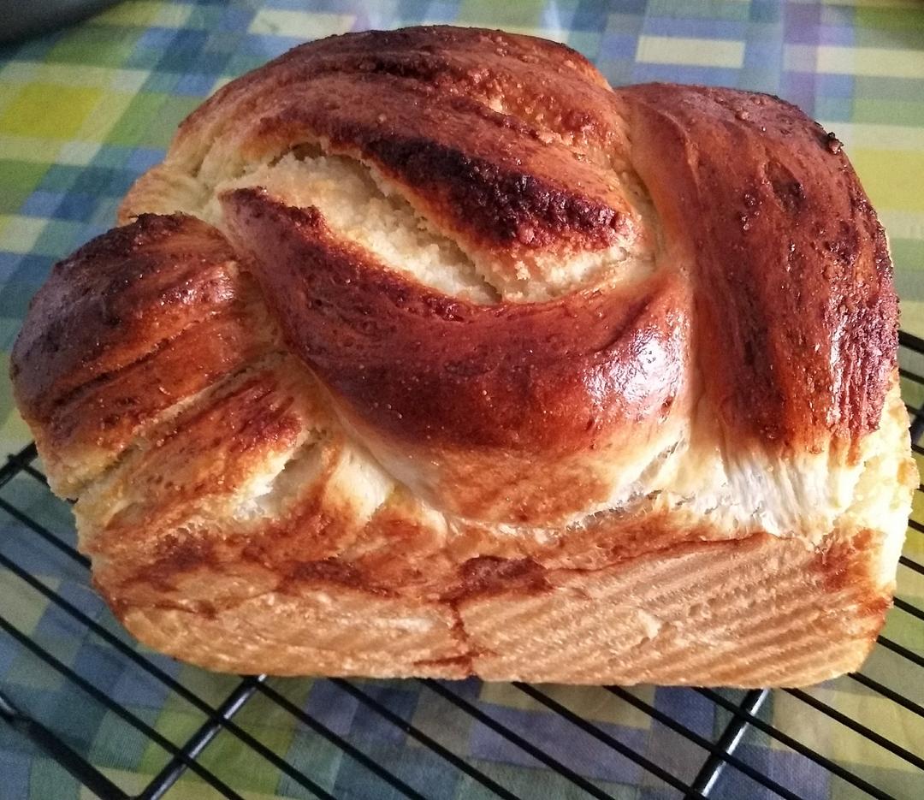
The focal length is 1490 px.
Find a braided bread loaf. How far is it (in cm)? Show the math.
Pixel: (484, 377)
Edge pixels: (19, 345), (898, 403)
Span in pixels = sqrt((898 - 19)**2 + (403 - 345)**2) = 881 px
Actual span ~ 23.0 cm
Distance = focal length * actual span / span in pixels = 1490 * 23.0 / 881 = 38.9 cm
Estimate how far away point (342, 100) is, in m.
0.41
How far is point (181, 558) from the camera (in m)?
0.40
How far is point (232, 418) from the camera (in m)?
0.38
